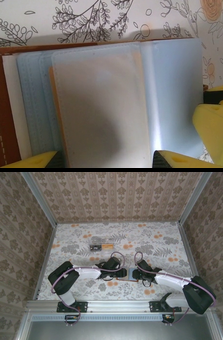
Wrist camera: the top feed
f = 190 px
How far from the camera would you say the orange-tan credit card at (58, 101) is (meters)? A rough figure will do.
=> Around 0.09 m
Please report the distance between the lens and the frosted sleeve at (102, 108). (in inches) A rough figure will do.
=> Around 4 in
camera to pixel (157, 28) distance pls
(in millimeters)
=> Around 143 mm
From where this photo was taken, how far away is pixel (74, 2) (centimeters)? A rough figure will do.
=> Around 10 cm
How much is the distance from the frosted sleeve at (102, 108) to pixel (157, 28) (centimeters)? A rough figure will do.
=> Around 8 cm
